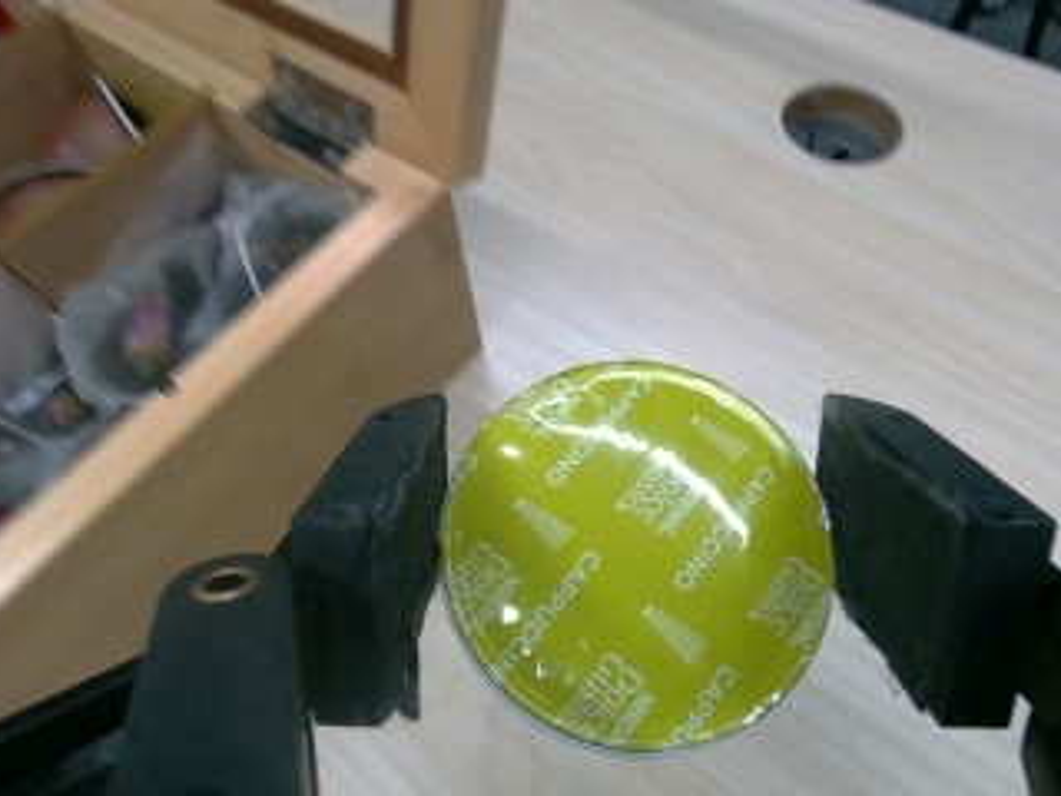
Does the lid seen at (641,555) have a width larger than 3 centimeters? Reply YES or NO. YES
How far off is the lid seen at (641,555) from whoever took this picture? 7.9 centimeters
